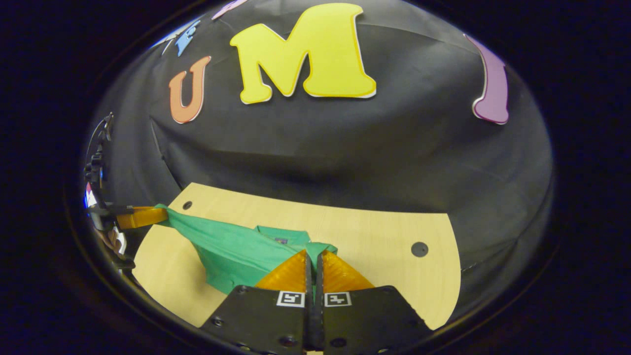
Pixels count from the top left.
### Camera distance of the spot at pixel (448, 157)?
29.1 centimetres.

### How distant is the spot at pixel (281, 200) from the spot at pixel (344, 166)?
26.0 centimetres.

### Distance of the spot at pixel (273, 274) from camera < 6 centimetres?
No.

